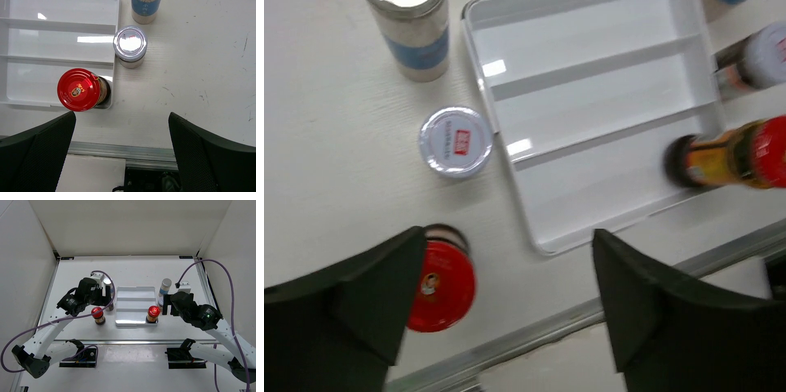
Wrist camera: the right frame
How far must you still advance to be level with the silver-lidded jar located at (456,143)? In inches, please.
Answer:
5 in
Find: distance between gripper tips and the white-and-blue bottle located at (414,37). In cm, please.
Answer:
18 cm
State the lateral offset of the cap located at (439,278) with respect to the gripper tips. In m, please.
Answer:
Left: 0.05 m
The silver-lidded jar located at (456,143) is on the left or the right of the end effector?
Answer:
Left
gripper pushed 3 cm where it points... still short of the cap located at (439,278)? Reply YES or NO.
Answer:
NO
